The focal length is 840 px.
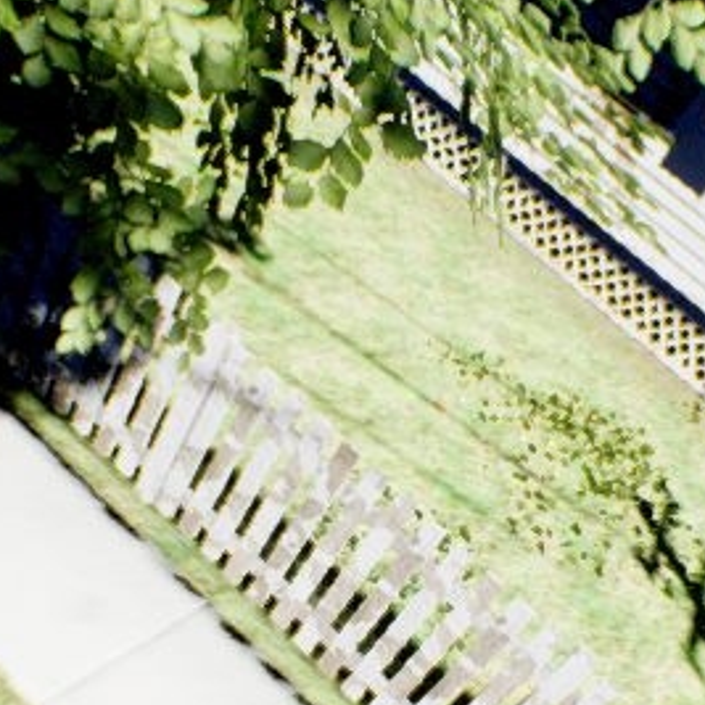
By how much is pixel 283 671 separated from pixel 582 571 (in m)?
3.58

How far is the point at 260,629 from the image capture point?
4.57 meters

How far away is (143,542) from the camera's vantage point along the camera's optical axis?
4726 millimetres

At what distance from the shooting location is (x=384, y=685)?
14.5 ft

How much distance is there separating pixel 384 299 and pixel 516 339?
6.95 feet

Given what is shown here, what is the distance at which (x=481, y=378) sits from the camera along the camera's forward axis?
9.22 m

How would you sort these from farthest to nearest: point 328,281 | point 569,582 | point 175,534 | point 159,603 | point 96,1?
point 328,281 > point 569,582 > point 175,534 > point 159,603 > point 96,1

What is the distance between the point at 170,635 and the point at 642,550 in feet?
17.2

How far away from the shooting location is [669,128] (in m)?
13.0

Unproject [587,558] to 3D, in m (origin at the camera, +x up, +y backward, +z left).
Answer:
(-1.86, -7.28, -2.12)

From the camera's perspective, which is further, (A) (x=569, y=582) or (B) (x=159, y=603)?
(A) (x=569, y=582)

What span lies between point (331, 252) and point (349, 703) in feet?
20.4

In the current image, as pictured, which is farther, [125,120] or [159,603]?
[159,603]

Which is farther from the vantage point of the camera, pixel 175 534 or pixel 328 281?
pixel 328 281

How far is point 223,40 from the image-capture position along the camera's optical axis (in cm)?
155

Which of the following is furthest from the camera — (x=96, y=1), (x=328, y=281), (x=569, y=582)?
(x=328, y=281)

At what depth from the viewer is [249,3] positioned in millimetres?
1505

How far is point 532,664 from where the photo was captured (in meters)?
3.88

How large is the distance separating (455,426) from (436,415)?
0.21m

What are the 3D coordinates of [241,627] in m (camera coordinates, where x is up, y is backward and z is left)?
(-1.53, -4.52, 0.62)

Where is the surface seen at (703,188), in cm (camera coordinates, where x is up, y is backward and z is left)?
(384, -2210, -882)

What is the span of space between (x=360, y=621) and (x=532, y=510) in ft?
11.4

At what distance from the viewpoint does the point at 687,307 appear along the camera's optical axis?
1313 centimetres
